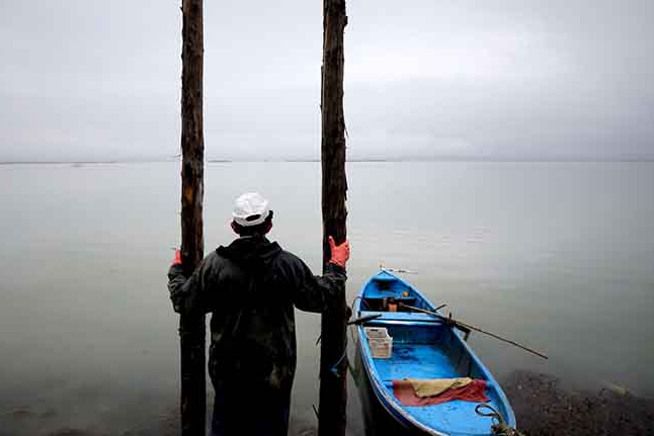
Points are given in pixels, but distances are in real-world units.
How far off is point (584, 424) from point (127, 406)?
9.30m

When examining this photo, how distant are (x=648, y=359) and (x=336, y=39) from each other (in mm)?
13235

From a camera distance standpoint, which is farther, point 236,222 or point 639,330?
point 639,330

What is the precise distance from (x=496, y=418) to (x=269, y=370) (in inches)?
177

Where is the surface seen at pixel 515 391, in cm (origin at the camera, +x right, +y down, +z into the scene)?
(428, 401, 1019)

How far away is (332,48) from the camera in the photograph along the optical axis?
14.6ft

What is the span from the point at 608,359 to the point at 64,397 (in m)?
13.9

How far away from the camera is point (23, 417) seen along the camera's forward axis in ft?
26.3

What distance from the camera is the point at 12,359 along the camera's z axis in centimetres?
1045

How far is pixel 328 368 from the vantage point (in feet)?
15.3

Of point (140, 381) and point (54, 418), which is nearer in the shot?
point (54, 418)

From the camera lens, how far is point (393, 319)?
33.1 ft

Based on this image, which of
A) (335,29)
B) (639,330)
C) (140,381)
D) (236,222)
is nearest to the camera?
(236,222)

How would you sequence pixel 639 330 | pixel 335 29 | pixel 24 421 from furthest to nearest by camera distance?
pixel 639 330, pixel 24 421, pixel 335 29

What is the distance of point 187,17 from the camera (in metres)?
4.47

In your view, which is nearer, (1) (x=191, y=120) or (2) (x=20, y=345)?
(1) (x=191, y=120)

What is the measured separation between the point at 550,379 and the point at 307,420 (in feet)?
20.5

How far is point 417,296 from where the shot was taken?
12142 mm

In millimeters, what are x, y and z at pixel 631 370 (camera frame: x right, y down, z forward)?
(7827, 3990, 11823)

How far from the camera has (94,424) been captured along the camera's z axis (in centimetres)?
803

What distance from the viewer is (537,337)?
13776 millimetres

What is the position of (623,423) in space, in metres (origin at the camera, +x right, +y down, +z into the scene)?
(5.84, 4.10, 9.00)

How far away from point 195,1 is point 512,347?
12.3 metres
